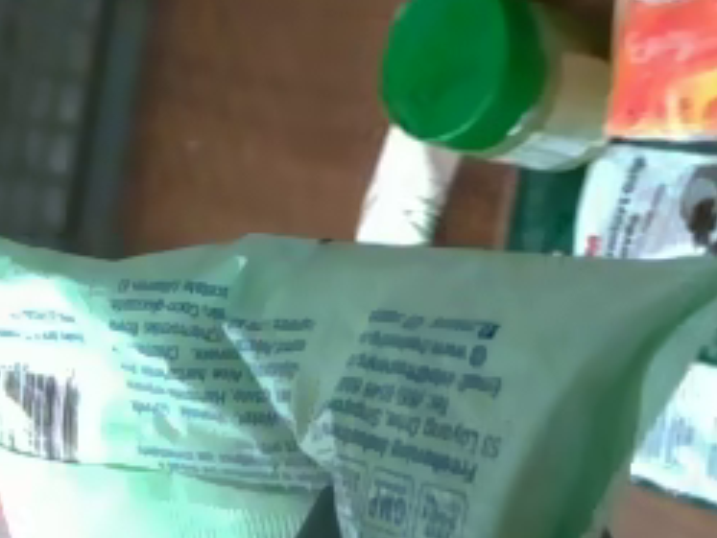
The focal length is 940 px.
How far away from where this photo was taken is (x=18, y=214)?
65.4 centimetres

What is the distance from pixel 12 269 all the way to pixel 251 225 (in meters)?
0.453

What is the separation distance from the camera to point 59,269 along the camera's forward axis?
122 mm

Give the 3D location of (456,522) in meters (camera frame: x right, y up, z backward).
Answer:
(0.008, -0.019, -0.072)

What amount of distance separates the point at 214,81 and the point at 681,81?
14.15 inches

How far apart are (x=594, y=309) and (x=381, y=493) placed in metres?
0.023

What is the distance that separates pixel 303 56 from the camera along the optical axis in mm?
550

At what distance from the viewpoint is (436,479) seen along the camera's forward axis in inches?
2.96

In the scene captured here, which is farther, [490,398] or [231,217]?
[231,217]

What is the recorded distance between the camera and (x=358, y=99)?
51.0cm

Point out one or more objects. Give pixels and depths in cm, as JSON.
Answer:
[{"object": "barcode", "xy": [38, 409], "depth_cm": 12.2}, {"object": "pale green printed pouch", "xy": [361, 401], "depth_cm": 8.4}]

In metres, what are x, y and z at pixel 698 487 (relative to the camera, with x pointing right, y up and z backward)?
(0.126, -0.081, -0.343)

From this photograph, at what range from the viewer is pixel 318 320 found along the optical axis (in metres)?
0.094

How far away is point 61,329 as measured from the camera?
0.119m

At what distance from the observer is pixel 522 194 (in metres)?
0.422

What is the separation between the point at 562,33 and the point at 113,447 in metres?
0.285

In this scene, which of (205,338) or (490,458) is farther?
(205,338)

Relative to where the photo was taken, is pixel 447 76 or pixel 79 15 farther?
pixel 79 15
